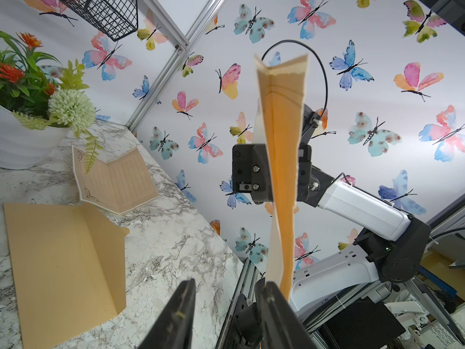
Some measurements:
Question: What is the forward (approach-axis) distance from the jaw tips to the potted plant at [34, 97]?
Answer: 27.7cm

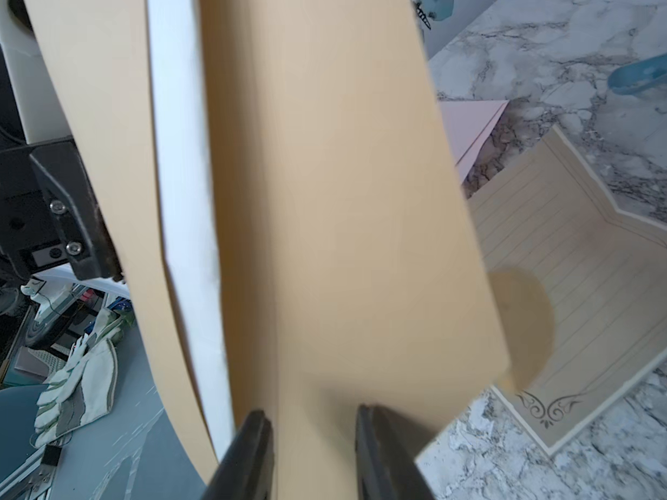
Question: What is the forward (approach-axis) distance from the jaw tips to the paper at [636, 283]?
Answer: 17.7cm

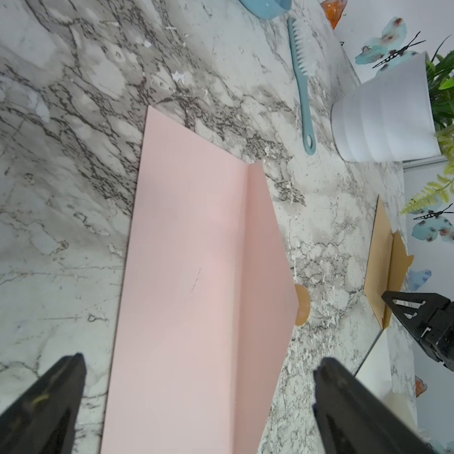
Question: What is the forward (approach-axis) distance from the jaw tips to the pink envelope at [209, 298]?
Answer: 9.4cm

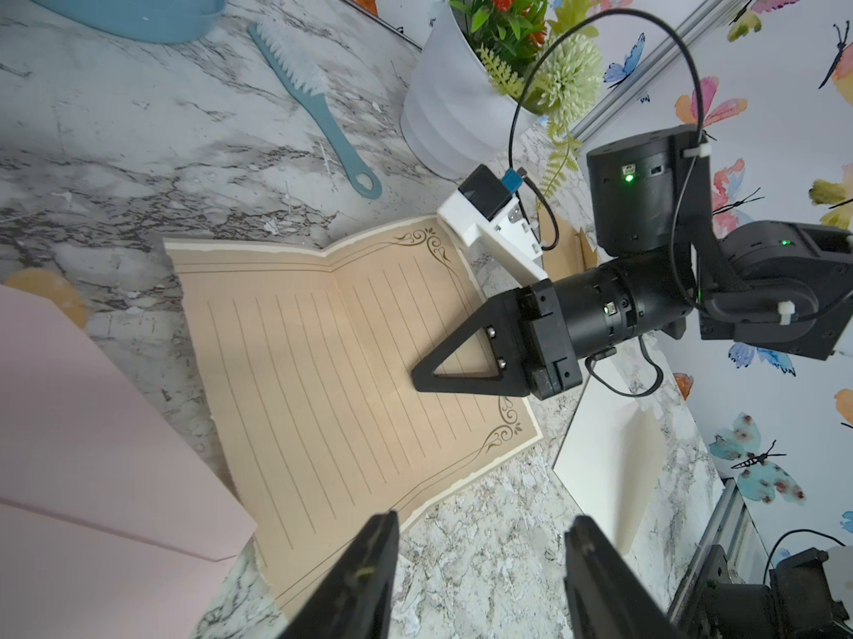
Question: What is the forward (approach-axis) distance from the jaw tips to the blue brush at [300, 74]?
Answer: 29.8cm

